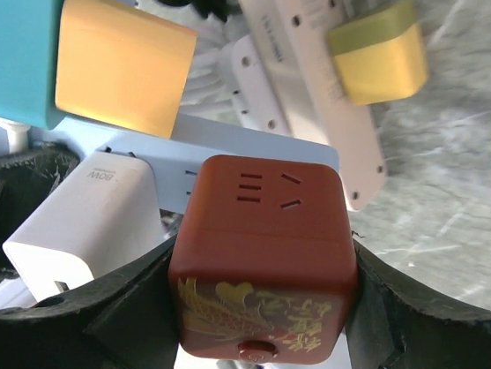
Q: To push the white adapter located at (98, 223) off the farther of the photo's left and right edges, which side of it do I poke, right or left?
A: left
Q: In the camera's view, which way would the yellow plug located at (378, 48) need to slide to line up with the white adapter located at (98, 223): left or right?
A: left
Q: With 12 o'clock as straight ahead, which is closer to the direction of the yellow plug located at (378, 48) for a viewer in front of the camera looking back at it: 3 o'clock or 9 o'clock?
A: 9 o'clock
